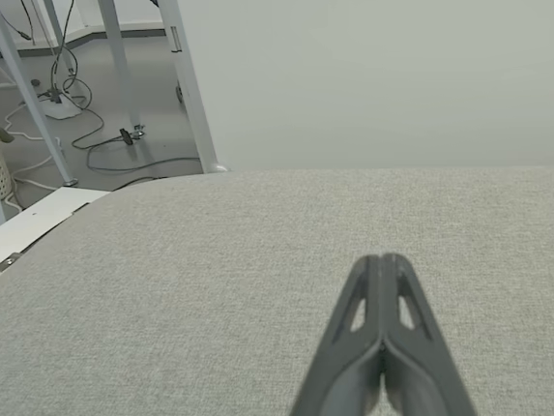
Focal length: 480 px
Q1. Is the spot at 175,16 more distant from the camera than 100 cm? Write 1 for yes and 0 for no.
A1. 0

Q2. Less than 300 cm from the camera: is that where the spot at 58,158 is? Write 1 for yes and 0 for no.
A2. 1

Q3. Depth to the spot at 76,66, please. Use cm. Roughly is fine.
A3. 254 cm

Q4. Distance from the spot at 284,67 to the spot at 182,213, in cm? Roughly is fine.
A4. 32 cm

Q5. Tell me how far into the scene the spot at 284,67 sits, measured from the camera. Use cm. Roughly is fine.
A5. 67 cm

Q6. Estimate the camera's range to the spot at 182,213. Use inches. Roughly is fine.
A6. 17 in

